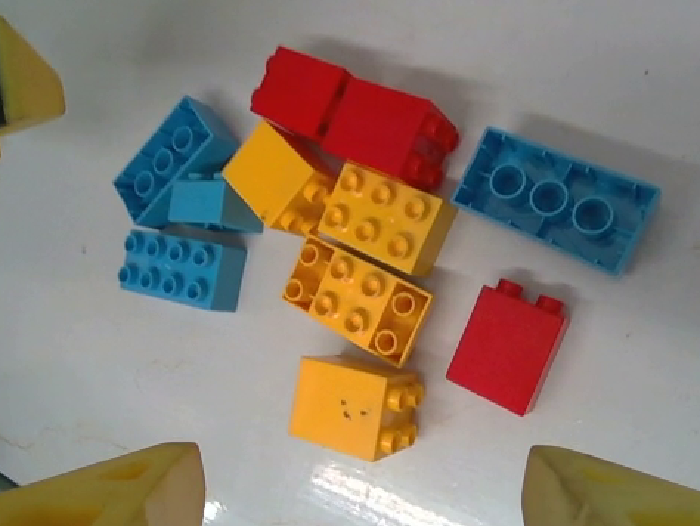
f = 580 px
1. Work out how much farther the spot at pixel 278,477 lies from the camera than the long blue brick @ 560,198 does. No need to be exact.
0.06 metres
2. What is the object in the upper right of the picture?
An upturned blue toy brick
3. Is the spot at pixel 556,254 in front of the spot at pixel 375,43, as seen from the camera?
yes
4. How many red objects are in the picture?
There are three red objects.
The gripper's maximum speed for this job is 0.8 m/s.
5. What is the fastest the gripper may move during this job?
The gripper may move at up to 0.8 m/s.
6. Find the difference in distance from the camera, the spot at pixel 343,19 versus the lone red brick @ 508,346. No need to be exact.
0.07 metres
7. Work out how far the long blue brick @ 560,198 is from the lone red brick @ 508,346. No need to be exact.
0.06 metres
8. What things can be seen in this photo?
Toy bricks, gripper fingers, a pale surface
